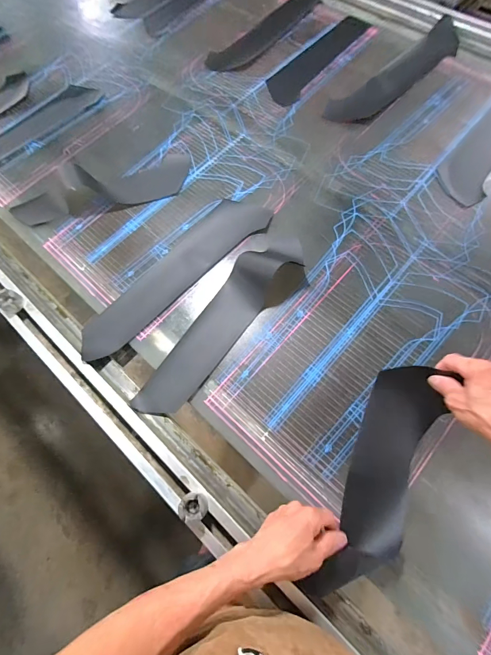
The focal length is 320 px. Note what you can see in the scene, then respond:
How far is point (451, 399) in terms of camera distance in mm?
398

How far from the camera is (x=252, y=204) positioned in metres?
0.706

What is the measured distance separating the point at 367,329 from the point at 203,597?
1.523 ft

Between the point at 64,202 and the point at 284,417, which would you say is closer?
the point at 284,417

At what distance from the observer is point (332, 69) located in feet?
2.770

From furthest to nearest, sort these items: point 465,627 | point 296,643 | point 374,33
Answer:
point 374,33, point 465,627, point 296,643

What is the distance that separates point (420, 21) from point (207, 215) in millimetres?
868

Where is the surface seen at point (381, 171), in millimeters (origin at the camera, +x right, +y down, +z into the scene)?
(307, -351, 725)

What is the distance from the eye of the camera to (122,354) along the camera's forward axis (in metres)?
0.635

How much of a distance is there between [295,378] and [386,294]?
0.242 meters

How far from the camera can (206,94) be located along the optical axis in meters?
0.835

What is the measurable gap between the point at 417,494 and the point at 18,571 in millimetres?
1344

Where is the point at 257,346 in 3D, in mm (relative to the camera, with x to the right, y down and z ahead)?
(23, 34, 590)

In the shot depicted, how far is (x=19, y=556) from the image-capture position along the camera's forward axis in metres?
1.127

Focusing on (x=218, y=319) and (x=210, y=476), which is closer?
(x=210, y=476)

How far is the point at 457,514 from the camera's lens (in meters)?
0.483

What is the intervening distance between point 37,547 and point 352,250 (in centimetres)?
140.0

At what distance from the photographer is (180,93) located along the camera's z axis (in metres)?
0.839

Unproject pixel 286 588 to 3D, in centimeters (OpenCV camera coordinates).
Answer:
(5.5, 35.1, 43.3)

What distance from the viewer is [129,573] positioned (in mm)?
1095

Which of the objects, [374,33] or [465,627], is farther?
[374,33]

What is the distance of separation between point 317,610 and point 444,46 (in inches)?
49.67

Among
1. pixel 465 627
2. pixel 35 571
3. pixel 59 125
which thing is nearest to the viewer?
pixel 465 627
